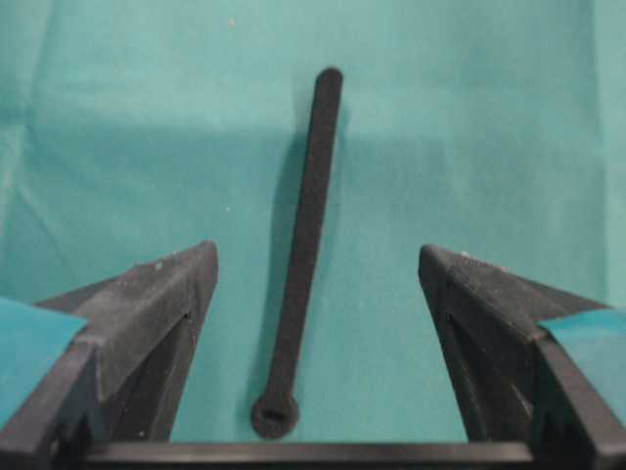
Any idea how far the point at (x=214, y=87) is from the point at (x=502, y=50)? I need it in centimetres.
around 12.9 cm

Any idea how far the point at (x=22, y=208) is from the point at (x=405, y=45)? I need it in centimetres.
around 18.0 cm

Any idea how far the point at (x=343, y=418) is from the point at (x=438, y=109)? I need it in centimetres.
around 13.6 cm

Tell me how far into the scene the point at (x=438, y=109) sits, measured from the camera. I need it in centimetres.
around 27.1 cm

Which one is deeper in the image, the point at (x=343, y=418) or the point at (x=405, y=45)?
the point at (x=405, y=45)

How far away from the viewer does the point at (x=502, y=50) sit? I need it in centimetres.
around 27.8 cm

